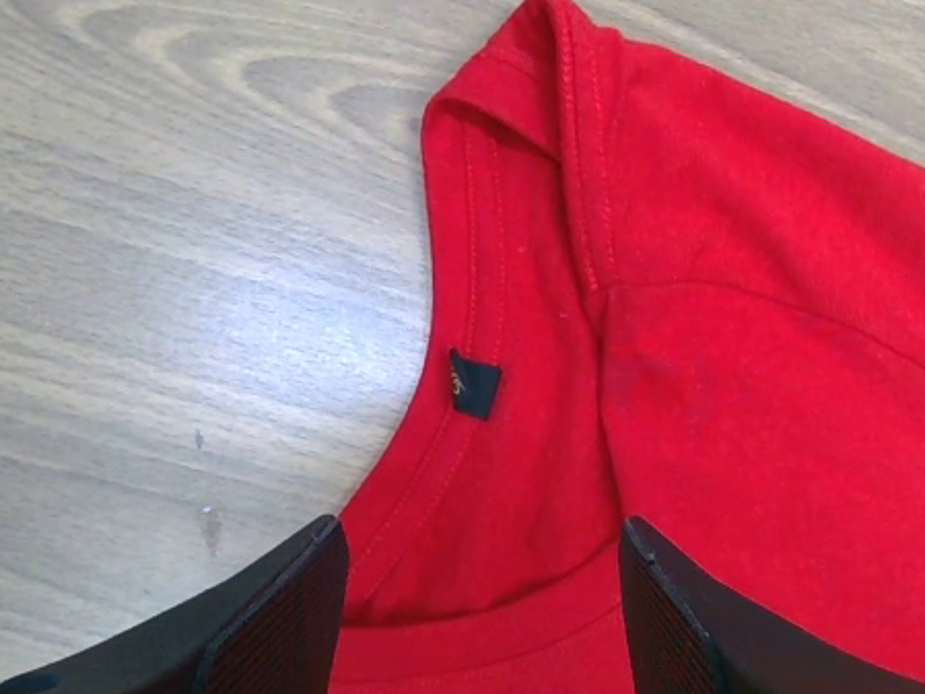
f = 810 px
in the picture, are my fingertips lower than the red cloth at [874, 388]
yes

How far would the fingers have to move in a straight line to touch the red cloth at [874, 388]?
roughly 161 millimeters

